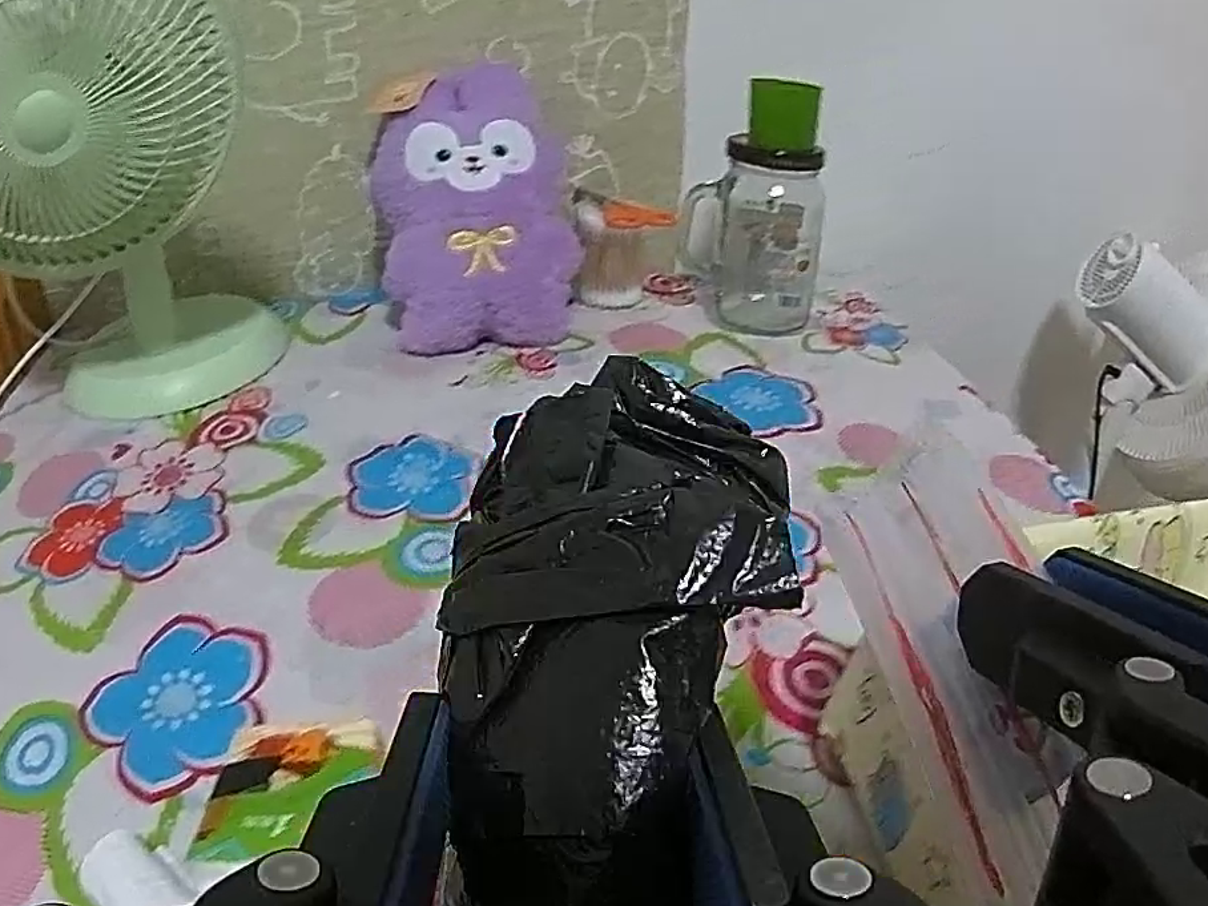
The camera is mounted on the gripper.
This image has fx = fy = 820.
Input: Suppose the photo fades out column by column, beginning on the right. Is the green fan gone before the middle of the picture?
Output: No.
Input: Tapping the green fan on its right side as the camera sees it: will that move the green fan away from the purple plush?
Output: Yes.
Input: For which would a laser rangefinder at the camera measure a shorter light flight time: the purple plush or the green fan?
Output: The green fan.
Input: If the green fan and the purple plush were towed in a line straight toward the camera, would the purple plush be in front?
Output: No.
